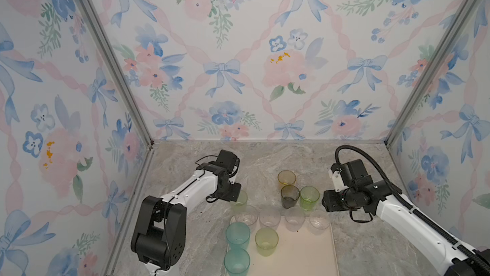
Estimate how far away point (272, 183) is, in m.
1.090
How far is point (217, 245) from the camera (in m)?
0.909
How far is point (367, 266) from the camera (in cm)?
86.6
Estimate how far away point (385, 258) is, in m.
0.885
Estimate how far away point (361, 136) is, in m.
1.275
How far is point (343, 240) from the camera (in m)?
0.924
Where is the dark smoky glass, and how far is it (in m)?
(290, 194), 1.008 m
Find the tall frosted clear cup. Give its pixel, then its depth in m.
(270, 216), 0.936 m
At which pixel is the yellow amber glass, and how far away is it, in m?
(286, 177), 1.025 m
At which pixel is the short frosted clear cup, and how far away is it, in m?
(295, 218), 0.971 m
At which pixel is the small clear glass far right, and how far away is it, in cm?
(318, 220), 94.7 cm
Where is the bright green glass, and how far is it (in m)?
(307, 196), 1.044 m
